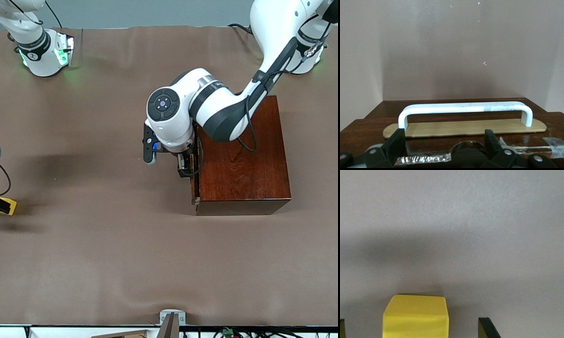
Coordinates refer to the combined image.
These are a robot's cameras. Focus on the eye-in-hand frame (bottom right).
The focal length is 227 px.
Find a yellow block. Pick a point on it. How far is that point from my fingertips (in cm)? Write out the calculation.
Where the fingertips would meet: pixel (411, 322), depth ≈ 16.4 cm
Yellow block: pixel (414, 335), depth ≈ 16.3 cm
Ahead = object depth − fingertip depth = 16.3 − 16.4 = -0.1 cm
Right of the fingertips ≈ 0.2 cm
Down from the fingertips ≈ 0.9 cm
Straight-line distance = √(ahead² + right² + down²) = √((-0.1)² + 0.2² + 0.9²) = 0.9 cm
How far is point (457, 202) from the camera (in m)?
0.205
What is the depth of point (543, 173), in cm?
20.0
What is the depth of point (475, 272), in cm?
20.8
